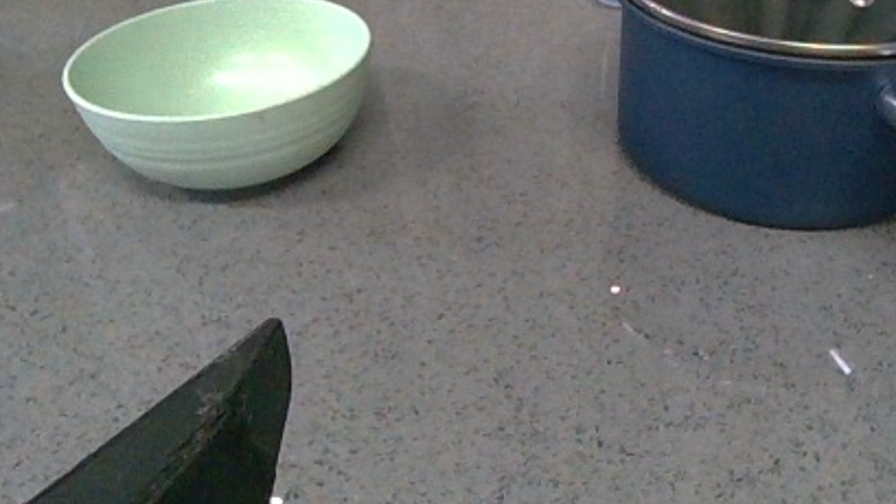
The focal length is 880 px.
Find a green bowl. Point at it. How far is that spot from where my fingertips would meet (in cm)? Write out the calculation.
Where the fingertips would meet: pixel (628, 344), depth: about 10.0 cm
Green bowl: pixel (220, 86), depth: about 46.3 cm
Forward = object depth - fingertip depth = 46.3 - 10.0 = 36.3 cm
Right of the fingertips: about -18.9 cm
Down from the fingertips: about -5.6 cm
Distance = sqrt(forward^2 + right^2 + down^2) = sqrt(36.3^2 + (-18.9)^2 + (-5.6)^2) = 41.3 cm
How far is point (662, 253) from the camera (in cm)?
37.0
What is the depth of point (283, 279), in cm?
35.3
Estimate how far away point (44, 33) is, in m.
0.56
